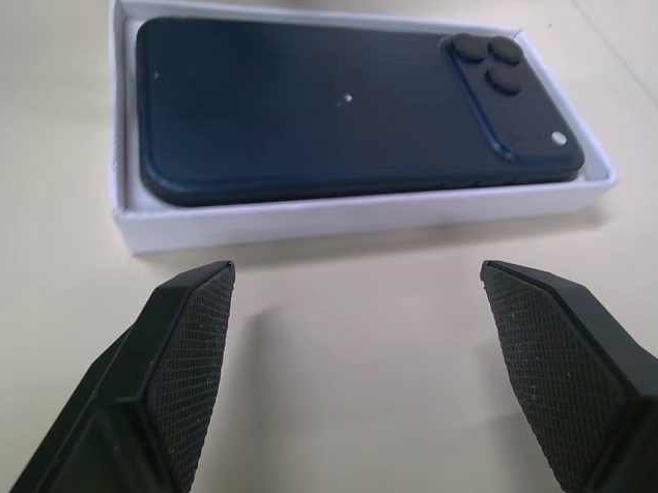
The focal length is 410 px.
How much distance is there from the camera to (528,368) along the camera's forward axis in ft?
0.264

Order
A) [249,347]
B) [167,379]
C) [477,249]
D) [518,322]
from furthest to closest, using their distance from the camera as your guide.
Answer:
[477,249], [249,347], [518,322], [167,379]

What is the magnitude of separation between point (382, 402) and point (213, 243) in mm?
65

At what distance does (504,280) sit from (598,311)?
2.4 cm

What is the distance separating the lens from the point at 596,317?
6.8cm

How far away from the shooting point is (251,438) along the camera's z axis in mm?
96

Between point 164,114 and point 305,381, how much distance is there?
0.086 meters

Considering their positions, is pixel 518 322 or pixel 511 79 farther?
pixel 511 79

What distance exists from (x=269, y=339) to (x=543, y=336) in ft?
0.219

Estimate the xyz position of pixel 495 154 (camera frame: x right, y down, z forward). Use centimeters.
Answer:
(5.9, -3.3, 14.6)

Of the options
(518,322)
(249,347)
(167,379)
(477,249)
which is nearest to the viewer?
(167,379)

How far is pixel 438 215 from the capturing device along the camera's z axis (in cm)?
13.9

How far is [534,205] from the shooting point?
15.4 cm

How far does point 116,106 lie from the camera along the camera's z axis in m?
0.128

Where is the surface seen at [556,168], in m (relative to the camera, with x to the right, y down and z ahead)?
(0.085, -0.029, 0.152)

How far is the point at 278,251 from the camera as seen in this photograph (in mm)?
125

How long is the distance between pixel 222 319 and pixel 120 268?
0.044 metres

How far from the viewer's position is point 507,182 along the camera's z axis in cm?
14.8

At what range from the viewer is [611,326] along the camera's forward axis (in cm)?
6.6

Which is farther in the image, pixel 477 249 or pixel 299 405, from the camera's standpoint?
pixel 477 249

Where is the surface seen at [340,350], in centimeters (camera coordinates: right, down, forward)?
(0.3, 2.9, 11.4)

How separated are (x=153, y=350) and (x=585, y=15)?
12.79 inches

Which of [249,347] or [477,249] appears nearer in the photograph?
[249,347]
